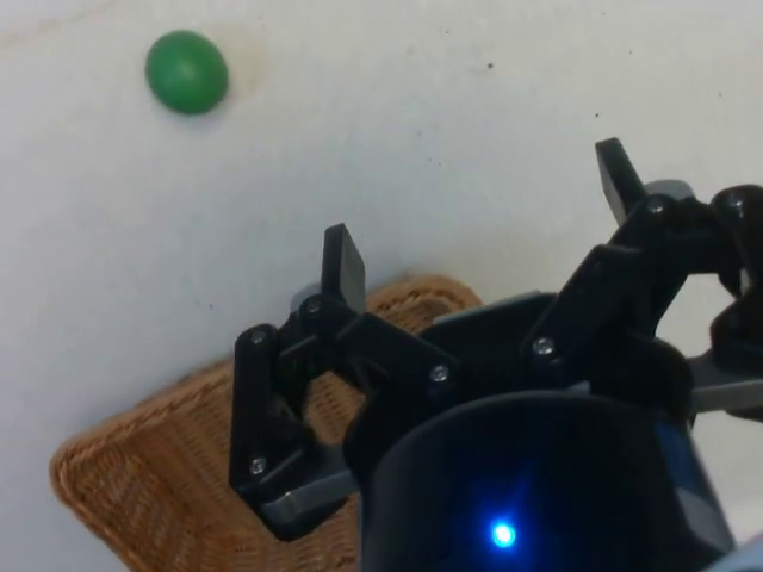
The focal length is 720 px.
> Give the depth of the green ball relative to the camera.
The camera is 0.380 m from the green ball.
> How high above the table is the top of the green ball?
It reaches 0.040 m.
